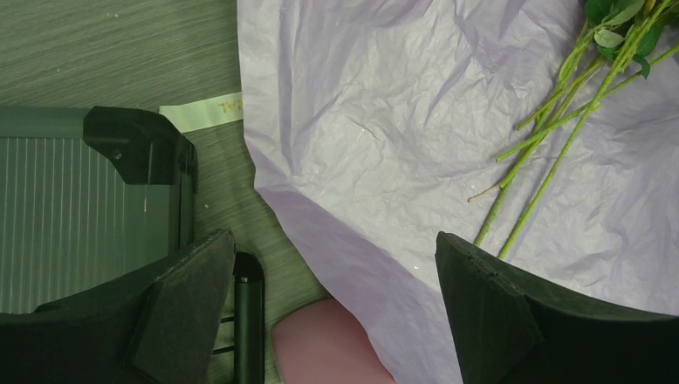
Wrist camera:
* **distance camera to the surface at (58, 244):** 220 millimetres.
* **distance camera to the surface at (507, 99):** 394 millimetres.
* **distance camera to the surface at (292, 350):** 273 millimetres.
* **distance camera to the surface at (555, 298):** 79 millimetres.
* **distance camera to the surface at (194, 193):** 319 millimetres.
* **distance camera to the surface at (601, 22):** 388 millimetres.
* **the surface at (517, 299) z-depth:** 81 millimetres.
